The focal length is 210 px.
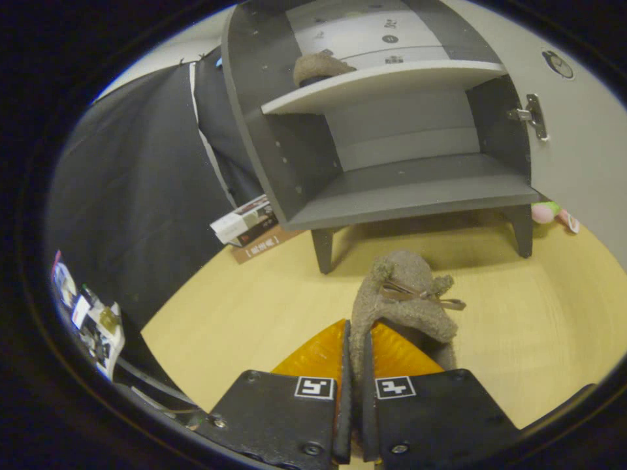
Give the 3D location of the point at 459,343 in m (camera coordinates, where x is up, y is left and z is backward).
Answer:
(-0.147, -0.159, -0.165)

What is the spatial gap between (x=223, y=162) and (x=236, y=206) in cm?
27.8

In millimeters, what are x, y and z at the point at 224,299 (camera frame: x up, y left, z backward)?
(-167, 215, -438)

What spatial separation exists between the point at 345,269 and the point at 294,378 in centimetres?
33.1

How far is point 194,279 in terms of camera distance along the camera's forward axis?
0.566 m

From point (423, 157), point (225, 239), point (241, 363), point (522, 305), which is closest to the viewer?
point (522, 305)

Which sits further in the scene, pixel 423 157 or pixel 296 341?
pixel 423 157

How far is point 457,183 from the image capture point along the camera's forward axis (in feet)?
0.760

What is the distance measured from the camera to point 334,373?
0.079 m

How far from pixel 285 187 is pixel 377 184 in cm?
15.2

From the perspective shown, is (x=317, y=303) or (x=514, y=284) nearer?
(x=514, y=284)

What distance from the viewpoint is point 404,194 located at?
0.255 m

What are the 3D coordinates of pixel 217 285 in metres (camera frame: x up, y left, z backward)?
(-0.148, 0.260, -0.499)

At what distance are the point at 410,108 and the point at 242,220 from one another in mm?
532

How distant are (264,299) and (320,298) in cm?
12.3

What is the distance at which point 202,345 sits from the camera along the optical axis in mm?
319

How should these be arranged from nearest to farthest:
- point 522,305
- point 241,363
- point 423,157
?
point 522,305, point 241,363, point 423,157

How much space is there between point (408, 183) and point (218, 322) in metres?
0.468

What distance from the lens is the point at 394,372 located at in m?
0.073

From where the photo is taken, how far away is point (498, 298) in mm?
185

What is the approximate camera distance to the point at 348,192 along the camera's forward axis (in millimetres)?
336

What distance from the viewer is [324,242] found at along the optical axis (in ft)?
1.196

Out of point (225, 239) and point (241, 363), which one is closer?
point (241, 363)
